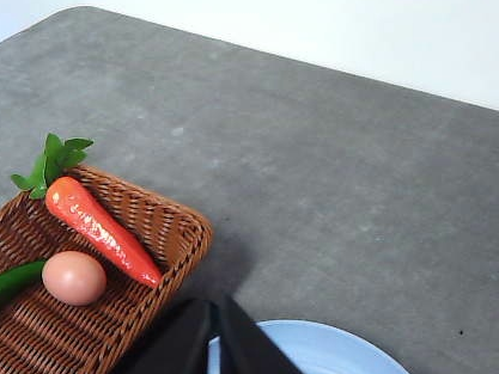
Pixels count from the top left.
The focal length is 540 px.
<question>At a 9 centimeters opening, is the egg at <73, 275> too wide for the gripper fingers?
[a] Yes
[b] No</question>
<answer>[b] No</answer>
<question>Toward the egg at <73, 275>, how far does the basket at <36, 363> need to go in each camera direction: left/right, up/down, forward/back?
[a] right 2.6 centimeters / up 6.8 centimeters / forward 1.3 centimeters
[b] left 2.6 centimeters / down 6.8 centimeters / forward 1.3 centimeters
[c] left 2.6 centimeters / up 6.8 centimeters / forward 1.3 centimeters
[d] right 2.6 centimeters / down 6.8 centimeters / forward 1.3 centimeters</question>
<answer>[a] right 2.6 centimeters / up 6.8 centimeters / forward 1.3 centimeters</answer>
